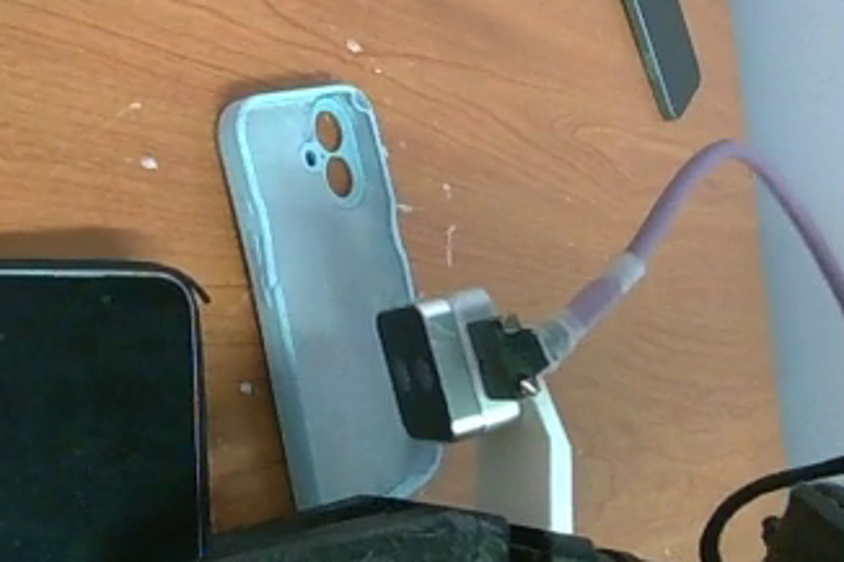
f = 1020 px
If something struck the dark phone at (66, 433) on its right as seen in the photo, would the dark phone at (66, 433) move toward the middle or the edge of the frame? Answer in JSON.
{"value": "the edge"}
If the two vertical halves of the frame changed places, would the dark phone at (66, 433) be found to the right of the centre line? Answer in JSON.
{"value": "yes"}
